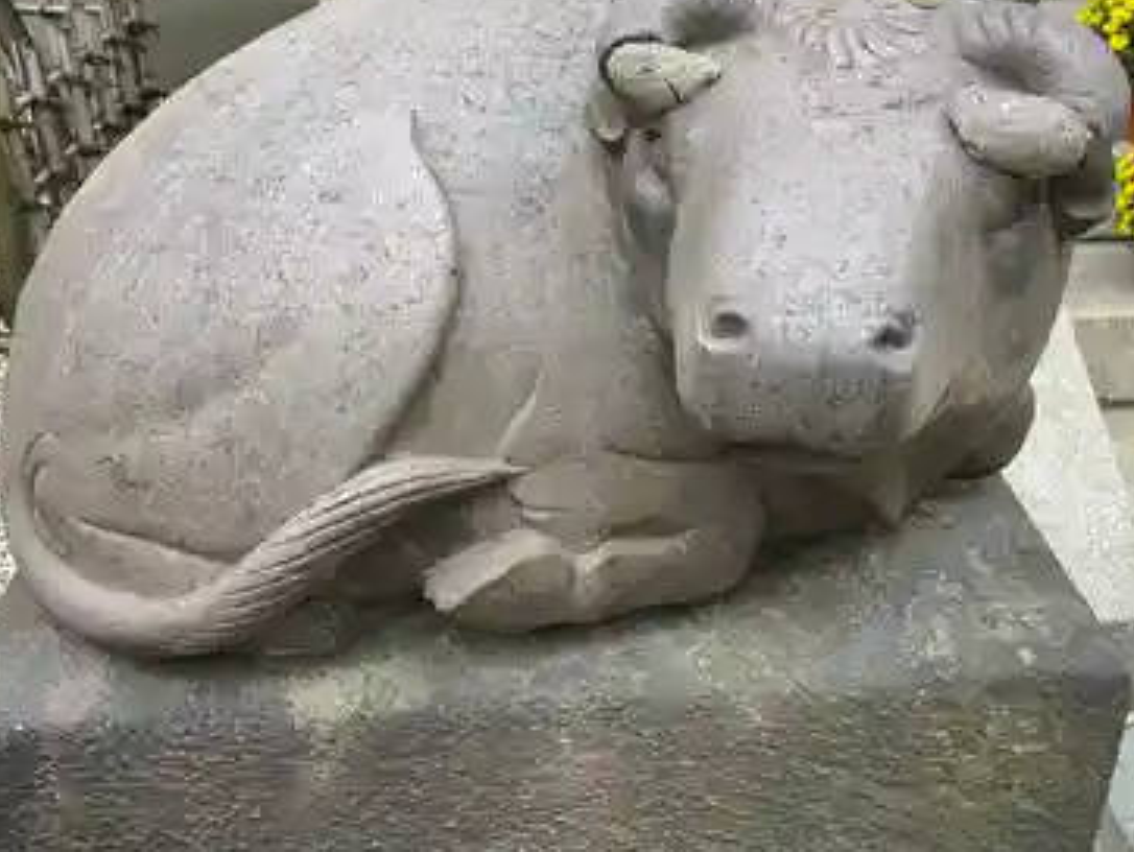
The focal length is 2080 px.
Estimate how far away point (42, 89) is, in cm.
456.9
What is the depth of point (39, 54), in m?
4.625
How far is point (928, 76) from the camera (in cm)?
205.6
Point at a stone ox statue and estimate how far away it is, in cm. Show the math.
Position in the image: (556, 274)
Edge pixels: (1, 471), (1119, 76)
Apparent size = √((1119 - 1)² + (471 - 76)²) = 1186 px
Physical size ≈ 124.5 cm
Distance = focal length × physical size / apparent size = 2080 × 124.5 / 1186 = 218.3 cm
